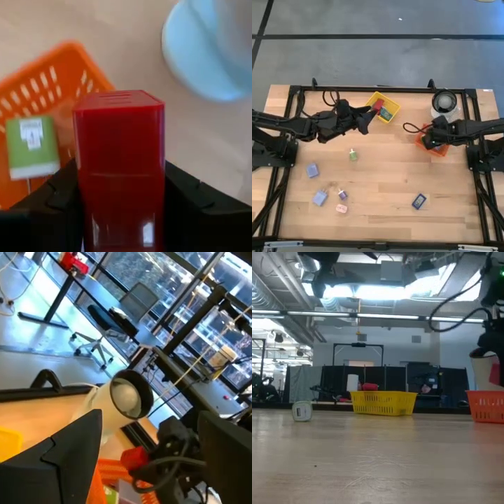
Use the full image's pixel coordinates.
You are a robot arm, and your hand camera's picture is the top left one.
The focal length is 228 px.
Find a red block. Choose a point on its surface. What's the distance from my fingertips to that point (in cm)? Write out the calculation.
Where the fingertips would meet: at (120, 163), depth ≈ 10.9 cm
Red block: at (118, 140), depth ≈ 6.5 cm
Ahead = object depth - fingertip depth = 6.5 - 10.9 = -4.4 cm
Right of the fingertips ≈ -0.5 cm
Down from the fingertips ≈ -1.4 cm
Straight-line distance = √(ahead² + right² + down²) = √((-4.4)² + (-0.5)² + (-1.4)²) = 4.6 cm
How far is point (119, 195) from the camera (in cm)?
6.9
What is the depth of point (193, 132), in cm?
19.6
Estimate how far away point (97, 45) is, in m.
0.197
